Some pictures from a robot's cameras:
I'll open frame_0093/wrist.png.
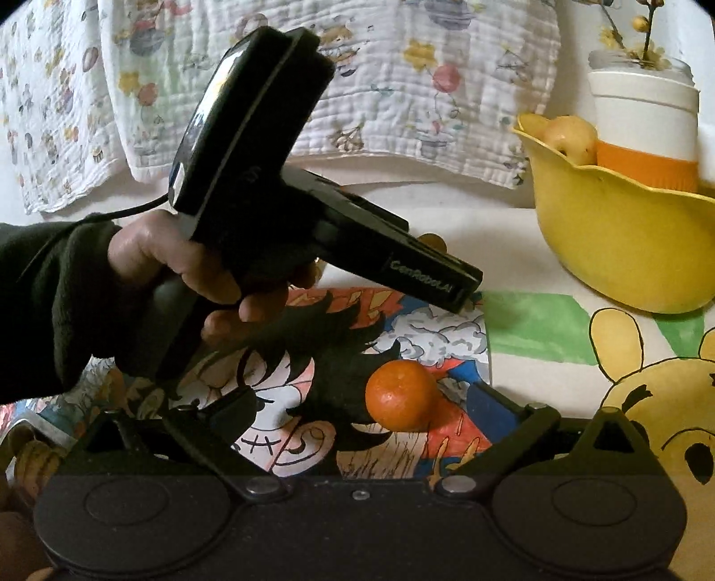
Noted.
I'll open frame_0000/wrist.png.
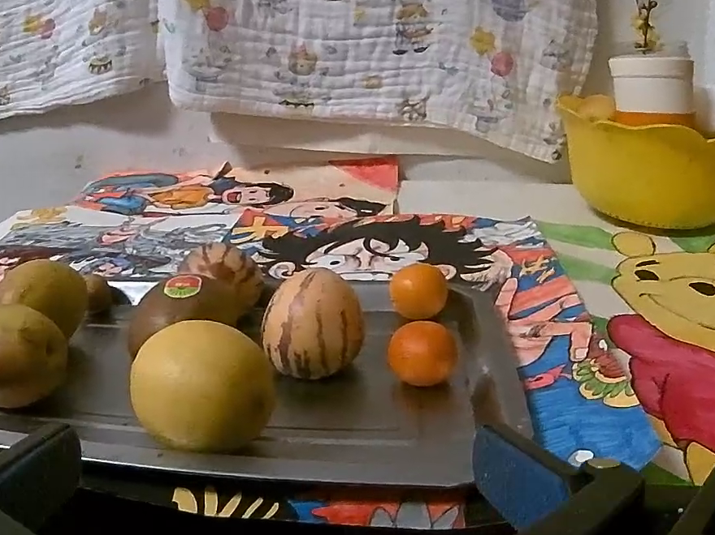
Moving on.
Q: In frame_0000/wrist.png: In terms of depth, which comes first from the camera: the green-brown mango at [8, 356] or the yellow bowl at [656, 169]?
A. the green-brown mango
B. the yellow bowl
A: A
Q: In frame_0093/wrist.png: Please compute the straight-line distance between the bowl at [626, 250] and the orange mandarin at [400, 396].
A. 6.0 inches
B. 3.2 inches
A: A
